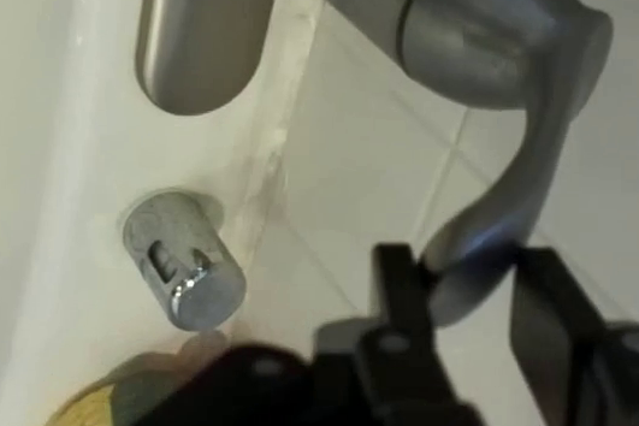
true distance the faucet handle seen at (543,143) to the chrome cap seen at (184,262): 263 mm
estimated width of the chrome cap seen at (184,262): 42 mm
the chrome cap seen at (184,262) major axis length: 76 mm
